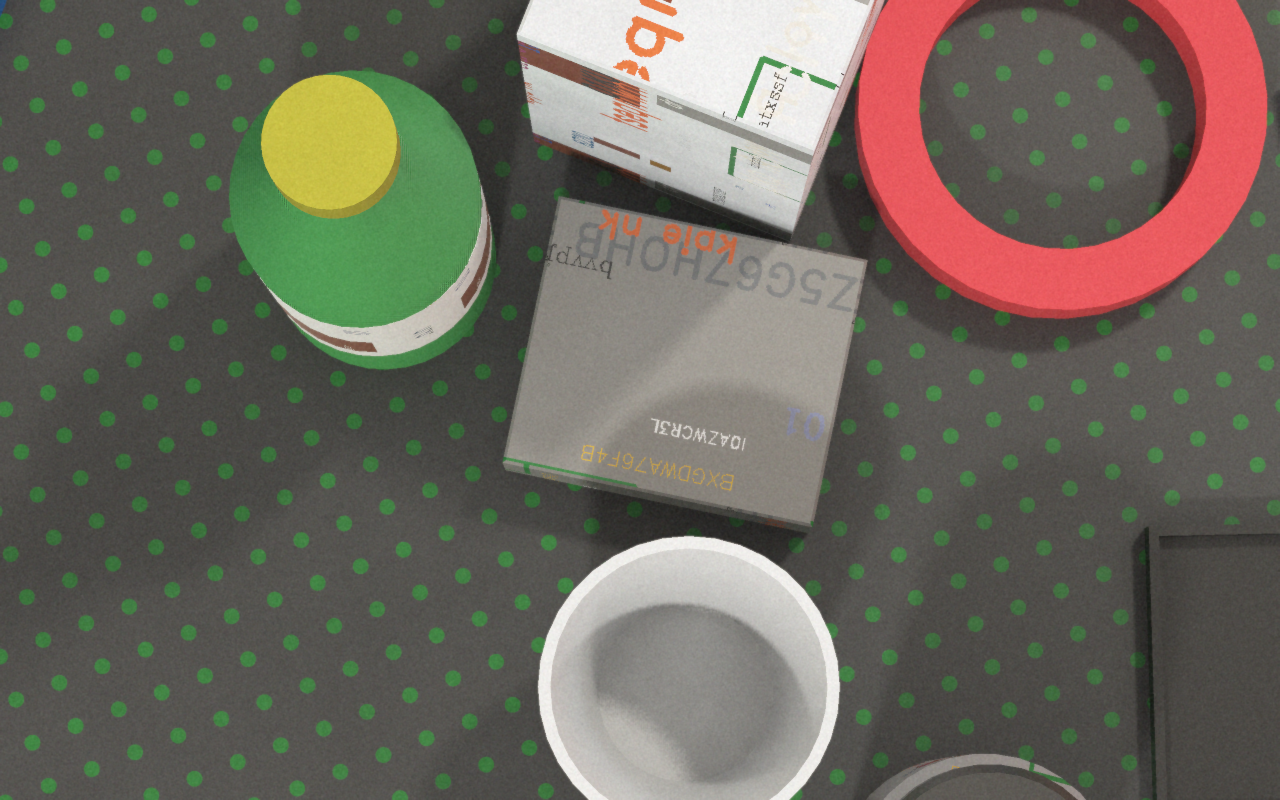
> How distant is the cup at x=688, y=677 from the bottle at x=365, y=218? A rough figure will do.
The 3D distance between the bottle at x=365, y=218 and the cup at x=688, y=677 comes to 0.2 m.
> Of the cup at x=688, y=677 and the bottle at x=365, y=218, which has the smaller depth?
When the cup at x=688, y=677 and the bottle at x=365, y=218 are compared by distance to the camera, the closer is the bottle.
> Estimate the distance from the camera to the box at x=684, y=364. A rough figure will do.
The box at x=684, y=364 appears at a camera distance of 1.3 m.
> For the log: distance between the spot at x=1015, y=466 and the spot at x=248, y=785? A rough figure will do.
From the spot at x=1015, y=466 to the spot at x=248, y=785 it is 0.2 m.
